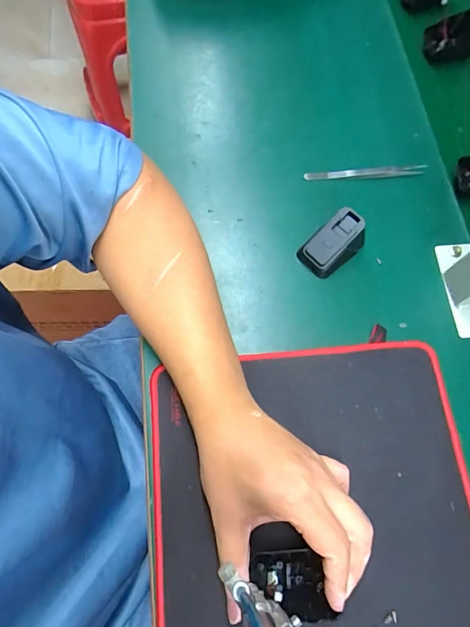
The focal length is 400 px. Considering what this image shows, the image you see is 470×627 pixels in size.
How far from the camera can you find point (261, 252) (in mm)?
419

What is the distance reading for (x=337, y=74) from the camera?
1.595 feet

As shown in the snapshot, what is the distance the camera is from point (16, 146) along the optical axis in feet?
0.82

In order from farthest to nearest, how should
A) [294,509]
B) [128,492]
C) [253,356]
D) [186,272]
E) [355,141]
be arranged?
[355,141], [128,492], [253,356], [186,272], [294,509]

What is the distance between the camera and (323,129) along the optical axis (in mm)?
463

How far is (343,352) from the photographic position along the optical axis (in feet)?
1.24

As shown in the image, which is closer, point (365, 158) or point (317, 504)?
point (317, 504)

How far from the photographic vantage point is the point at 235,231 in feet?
1.39

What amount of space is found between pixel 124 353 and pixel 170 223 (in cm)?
24.1

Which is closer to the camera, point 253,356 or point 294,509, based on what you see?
point 294,509

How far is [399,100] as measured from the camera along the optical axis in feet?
1.53

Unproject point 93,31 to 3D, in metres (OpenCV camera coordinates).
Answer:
(-0.335, -0.668, 0.945)

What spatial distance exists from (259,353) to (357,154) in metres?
0.26

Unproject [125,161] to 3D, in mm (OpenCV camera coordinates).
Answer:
(-89, -123, 324)

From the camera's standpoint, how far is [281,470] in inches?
10.86

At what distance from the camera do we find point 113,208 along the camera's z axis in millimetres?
320

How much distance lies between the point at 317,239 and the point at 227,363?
157mm

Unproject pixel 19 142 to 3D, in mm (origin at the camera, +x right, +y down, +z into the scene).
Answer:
(-137, -109, 254)

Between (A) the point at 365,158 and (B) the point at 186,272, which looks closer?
(B) the point at 186,272

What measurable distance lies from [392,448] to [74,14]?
3.582 ft

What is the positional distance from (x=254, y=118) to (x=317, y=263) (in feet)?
0.67

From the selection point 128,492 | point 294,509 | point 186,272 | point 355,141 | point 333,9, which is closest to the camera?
point 294,509

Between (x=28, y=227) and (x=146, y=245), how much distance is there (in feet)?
0.29
